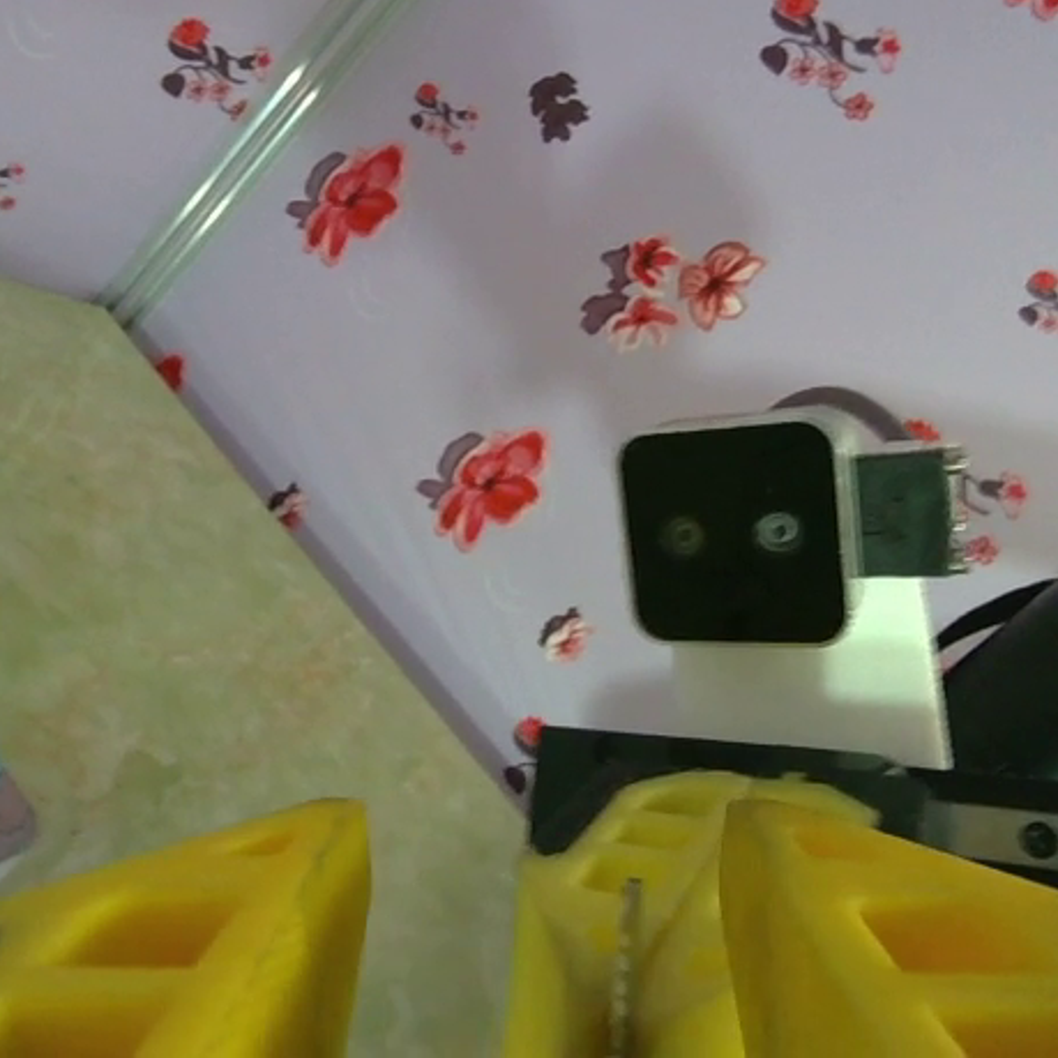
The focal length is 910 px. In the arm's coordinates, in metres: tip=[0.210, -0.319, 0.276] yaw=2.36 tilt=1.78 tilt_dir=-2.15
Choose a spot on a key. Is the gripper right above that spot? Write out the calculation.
Key: at (625, 966)
Where the gripper would land: below the image
Offset right in the image ≈ 0.020 m
Offset up in the image ≈ -0.002 m
Image right, in the arm's axes = (cos(yaw), sin(yaw)) = (cos(2.36), sin(2.36)) = (-0.710, 0.704)
Image up, in the arm's axes = (-sin(yaw), cos(yaw)) = (-0.704, -0.710)
Move = offset right · image right + offset up · image up = 0.020 · (-0.710, 0.704) + (-0.002) · (-0.704, -0.710) = (-0.013, 0.015) m
Target = tip + move = (0.210, -0.319) + (-0.013, 0.015) = (0.197, -0.304) m
Length of the move = √((-0.013)² + 0.015²) = 0.01985 m
Lined up (within 0.02 m)? 0.01985 < 0.02, so yes
